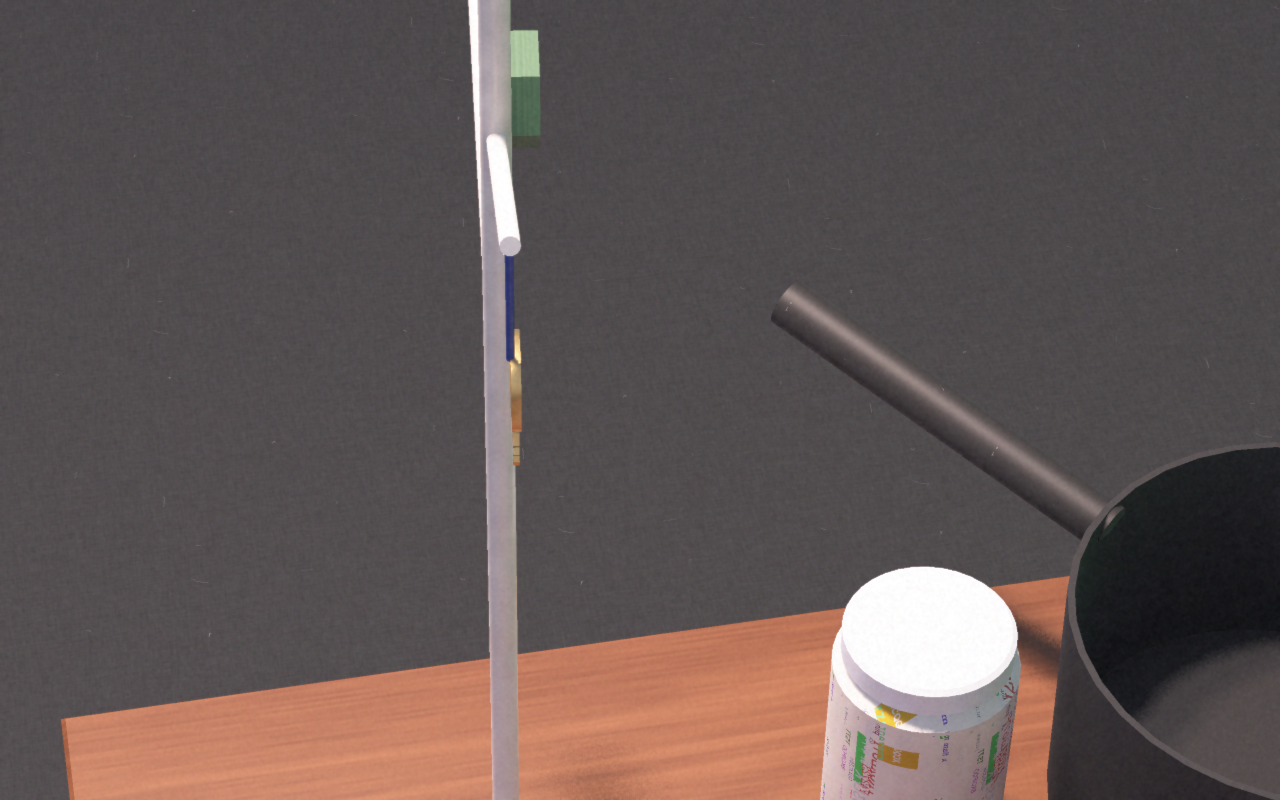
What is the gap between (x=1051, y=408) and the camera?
105.33 inches

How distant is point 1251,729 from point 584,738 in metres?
0.29

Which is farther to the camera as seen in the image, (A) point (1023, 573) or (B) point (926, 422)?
(A) point (1023, 573)

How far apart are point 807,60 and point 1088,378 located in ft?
1.46

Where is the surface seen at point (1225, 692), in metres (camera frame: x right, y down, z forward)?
(0.256, 0.128, 1.510)

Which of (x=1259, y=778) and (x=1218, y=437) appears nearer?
(x=1259, y=778)

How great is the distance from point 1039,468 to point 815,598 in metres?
1.09

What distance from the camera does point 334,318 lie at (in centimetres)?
273.6

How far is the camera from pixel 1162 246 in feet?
9.23

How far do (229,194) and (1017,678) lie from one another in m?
1.57

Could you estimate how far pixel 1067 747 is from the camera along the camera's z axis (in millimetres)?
1416

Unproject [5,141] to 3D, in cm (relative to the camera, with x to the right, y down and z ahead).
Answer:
(-53.0, -21.6, 288.6)

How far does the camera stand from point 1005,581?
2542 mm

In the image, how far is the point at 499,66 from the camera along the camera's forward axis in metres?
1.08

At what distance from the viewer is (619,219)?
2827 millimetres

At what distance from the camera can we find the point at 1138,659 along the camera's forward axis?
1.52 meters

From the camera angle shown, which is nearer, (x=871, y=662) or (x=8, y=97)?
(x=871, y=662)
